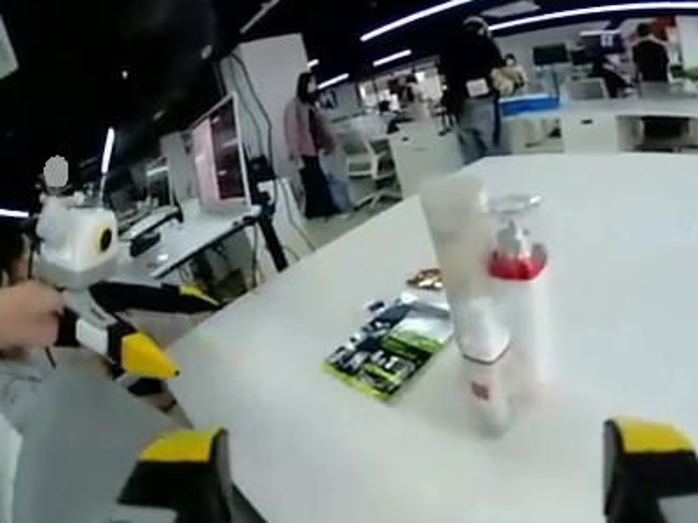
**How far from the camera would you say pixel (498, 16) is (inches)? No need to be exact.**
~167 inches

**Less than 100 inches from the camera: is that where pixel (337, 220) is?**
nope

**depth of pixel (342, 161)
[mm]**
~3639 millimeters

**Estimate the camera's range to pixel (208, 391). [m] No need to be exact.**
~0.43 meters

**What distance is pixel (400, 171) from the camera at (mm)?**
~3190 millimeters

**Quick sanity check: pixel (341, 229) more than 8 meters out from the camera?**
nope

